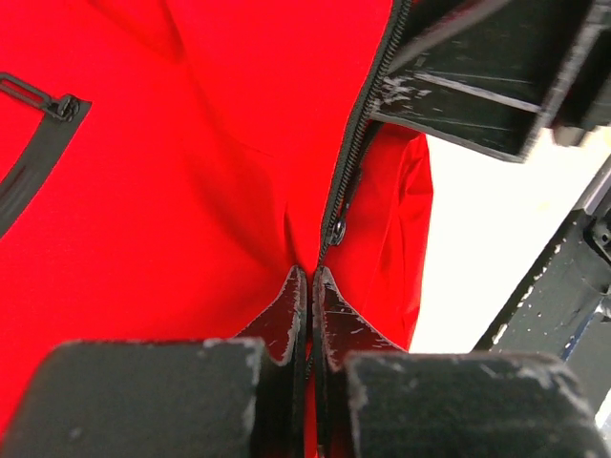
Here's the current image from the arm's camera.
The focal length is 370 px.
What's the distance from my viewpoint to the surface at 267,95 (cm)? -> 14.5 cm.
What's the depth to the surface at 52,167 (cm)? -> 17.7 cm.
Tell me the distance from the viewpoint to the surface at 252,167. Measure in cm. -> 15.3 cm.
what depth is the surface at 394,246 at
Measure in cm. -> 24.1 cm.
What distance is the surface at 398,92 from the camera at (cm)? -> 15.2 cm.
Distance from the surface at 252,167 to the surface at 52,167 (cm)? -> 10.4 cm.
